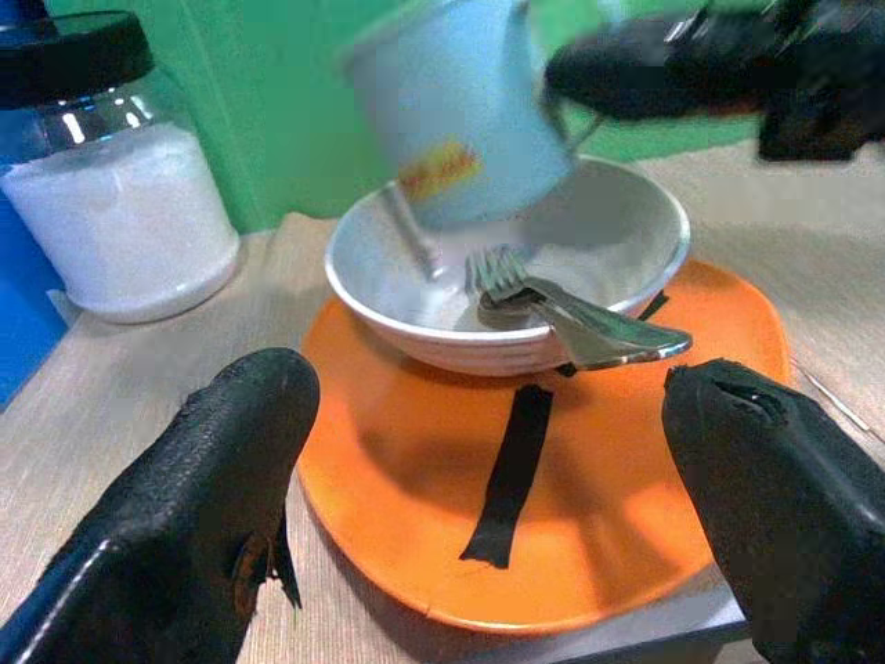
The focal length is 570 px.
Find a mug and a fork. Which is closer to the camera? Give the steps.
Mug: at (444, 75), depth ≈ 19.5 cm
Fork: at (502, 275), depth ≈ 25.2 cm
Comparison: 19.5 < 25.2
Answer: mug
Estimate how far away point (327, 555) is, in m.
0.211
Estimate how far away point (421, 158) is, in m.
0.213
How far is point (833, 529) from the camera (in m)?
0.062
